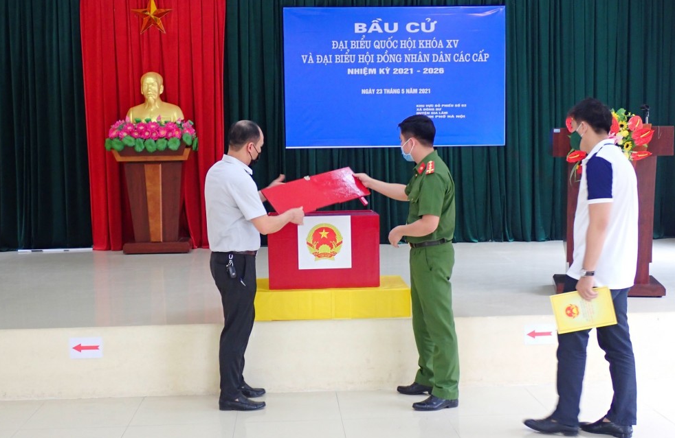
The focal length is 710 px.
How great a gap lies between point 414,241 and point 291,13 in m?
3.99

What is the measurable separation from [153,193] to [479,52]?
3238 millimetres

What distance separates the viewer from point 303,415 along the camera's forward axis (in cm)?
311

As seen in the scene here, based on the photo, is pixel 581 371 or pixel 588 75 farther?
pixel 588 75

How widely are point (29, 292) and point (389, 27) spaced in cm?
390

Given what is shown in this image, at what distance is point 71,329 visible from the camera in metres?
3.40

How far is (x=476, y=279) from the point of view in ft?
15.2

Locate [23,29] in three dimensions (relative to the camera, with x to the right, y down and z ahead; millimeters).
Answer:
(-2911, -1753, 6527)

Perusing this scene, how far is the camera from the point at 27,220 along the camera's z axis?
6680 millimetres

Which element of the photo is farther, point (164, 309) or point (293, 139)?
point (293, 139)

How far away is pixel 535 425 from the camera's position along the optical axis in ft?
9.25

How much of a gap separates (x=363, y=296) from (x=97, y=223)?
392cm

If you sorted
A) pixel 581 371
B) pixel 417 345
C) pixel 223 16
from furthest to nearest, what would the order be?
1. pixel 223 16
2. pixel 417 345
3. pixel 581 371

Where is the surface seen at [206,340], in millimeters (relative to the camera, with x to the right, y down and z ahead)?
(-639, 592, 3441)

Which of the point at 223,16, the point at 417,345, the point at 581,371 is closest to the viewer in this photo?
the point at 581,371

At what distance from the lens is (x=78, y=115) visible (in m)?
6.59

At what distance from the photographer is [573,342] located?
2.63 m

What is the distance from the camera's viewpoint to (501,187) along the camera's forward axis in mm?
6895

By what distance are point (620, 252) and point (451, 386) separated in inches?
38.4

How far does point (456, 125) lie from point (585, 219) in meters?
4.14

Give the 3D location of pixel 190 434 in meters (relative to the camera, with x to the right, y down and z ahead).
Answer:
(-0.60, 0.89, 2.90)

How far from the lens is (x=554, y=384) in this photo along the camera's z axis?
3.48 metres
